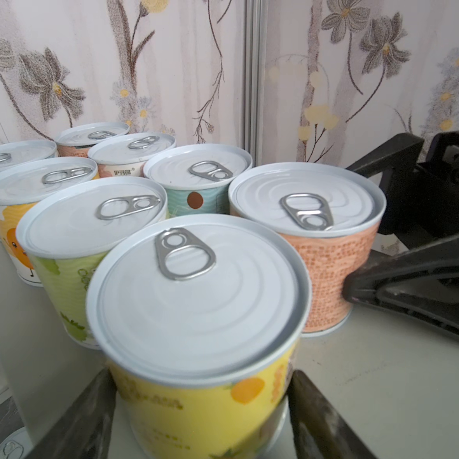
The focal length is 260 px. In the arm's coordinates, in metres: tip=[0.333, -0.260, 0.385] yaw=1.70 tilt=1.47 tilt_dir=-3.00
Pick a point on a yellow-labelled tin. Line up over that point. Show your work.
Yellow-labelled tin: at (196, 302)
Going straight down, the gripper lands at: (199, 380)
Gap right in the image: about 0.002 m
Gap up in the image: about 0.006 m
Image right, in the arm's axes = (cos(yaw), sin(yaw)) = (cos(1.70), sin(1.70)) = (-0.129, 0.992)
Image up, in the arm's axes = (-sin(yaw), cos(yaw)) = (-0.992, -0.129)
Move = gap right * image right + gap up * image up = 0.002 * (-0.129, 0.992) + 0.006 * (-0.992, -0.129) = (-0.006, 0.001) m
Goal = tip + move = (0.333, -0.260) + (-0.006, 0.001) = (0.327, -0.259) m
Distance to move = sqrt((-0.006)^2 + 0.001^2) = 0.006 m
Already lined up (within 0.02 m)? 0.006 < 0.02, so yes
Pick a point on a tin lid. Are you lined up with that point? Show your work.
Tin lid: at (10, 449)
Going straight down, the gripper lands at: (199, 380)
Gap right in the image: about -0.285 m
Gap up in the image: about 0.101 m (as if seen from straight overhead; perspective puts the point's pixel below the landing spot)
Image right, in the arm's axes = (cos(yaw), sin(yaw)) = (cos(1.70), sin(1.70)) = (-0.129, 0.992)
Image up, in the arm's axes = (-sin(yaw), cos(yaw)) = (-0.992, -0.129)
Move = gap right * image right + gap up * image up = -0.285 * (-0.129, 0.992) + 0.101 * (-0.992, -0.129) = (-0.063, -0.296) m
Goal = tip + move = (0.333, -0.260) + (-0.063, -0.296) = (0.270, -0.556) m
Distance to move = sqrt((-0.063)^2 + (-0.296)^2) = 0.303 m
Lined up (within 0.02 m)? 0.303 >= 0.02, so no
